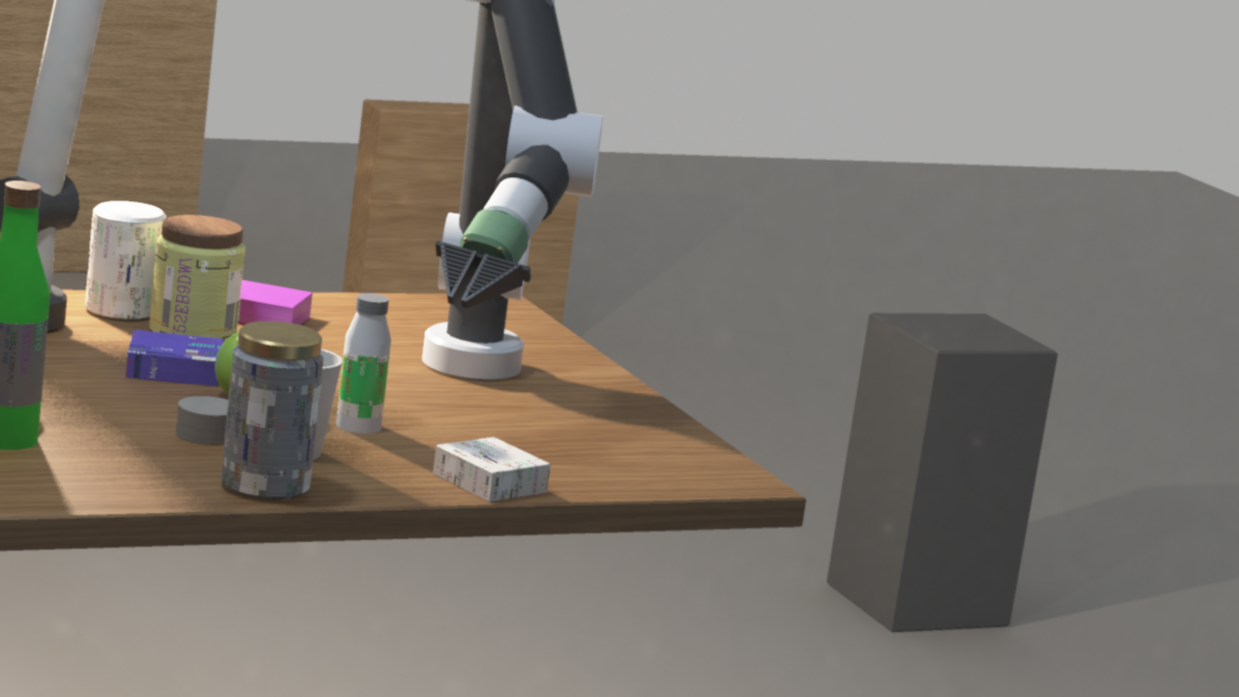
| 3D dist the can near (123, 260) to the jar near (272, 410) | 0.54 meters |
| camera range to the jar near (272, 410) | 2.44 meters |
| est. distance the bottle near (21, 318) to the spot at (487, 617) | 1.99 meters |
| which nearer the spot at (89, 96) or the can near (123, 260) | the can near (123, 260) |
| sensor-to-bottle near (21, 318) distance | 2.48 meters |
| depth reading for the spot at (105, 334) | 2.89 meters |
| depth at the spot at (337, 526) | 2.48 meters |
